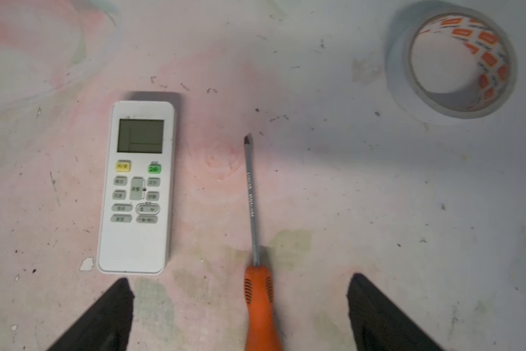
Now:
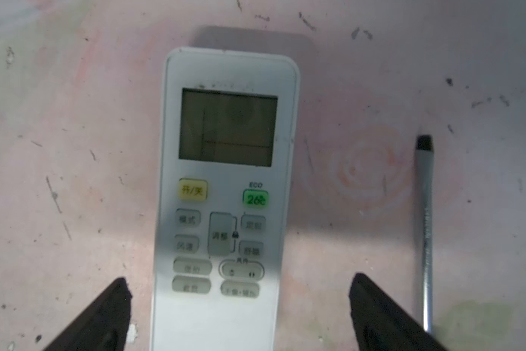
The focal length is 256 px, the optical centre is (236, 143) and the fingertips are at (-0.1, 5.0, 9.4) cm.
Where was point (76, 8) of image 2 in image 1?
[74, 87]
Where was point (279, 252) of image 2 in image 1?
[167, 198]
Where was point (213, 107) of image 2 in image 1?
[134, 127]
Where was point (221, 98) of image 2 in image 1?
[138, 122]
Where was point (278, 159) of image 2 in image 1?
[165, 149]
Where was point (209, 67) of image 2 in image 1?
[132, 108]
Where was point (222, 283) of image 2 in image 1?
[137, 216]
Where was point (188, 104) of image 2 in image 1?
[122, 126]
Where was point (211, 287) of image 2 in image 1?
[131, 218]
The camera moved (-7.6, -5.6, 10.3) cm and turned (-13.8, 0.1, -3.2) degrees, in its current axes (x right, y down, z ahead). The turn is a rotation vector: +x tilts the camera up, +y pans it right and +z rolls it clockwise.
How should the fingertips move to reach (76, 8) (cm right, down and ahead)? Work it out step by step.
In image 1: (74, 87)
Lens distortion: small, but non-square pixels can throw off triangulation
Depth by eye ≈ 11.5 cm
Right of the camera ≈ -7.2 cm
Down from the camera ≈ -5.7 cm
Offset = (right, down, depth) - fingertips = (-7.2, -5.7, 11.5) - (-0.1, 5.0, 9.4) = (-7.1, -10.7, 2.1) cm
Is that point where the fingertips would close? no
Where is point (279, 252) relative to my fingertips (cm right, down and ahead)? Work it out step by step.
In image 1: (167, 198)
Lens distortion: small
Corrected for the turn = (167, 198) rotated by (13.8, -0.1, 3.2) degrees = (167, 132)
Shift in y = 132 - 252 = -120 px
Pixels from centre = 132 - 143 = -11 px
Depth = (focal length × move down - pixels from centre × move ahead) / shift = (256 × (-5.6) - (-11) × 10.3) / (-120) = (-1433.6 - (-113.3)) / (-120) = -1320.3 / (-120) = 11.0 cm
Right of the camera ≈ 1.8 cm
Down from the camera ≈ 4.4 cm
Offset = (right, down, depth) - fingertips = (1.8, 4.4, 11.0) - (-0.1, 5.0, 9.4) = (1.9, -0.6, 1.6) cm
Is that point where the fingertips would close? no
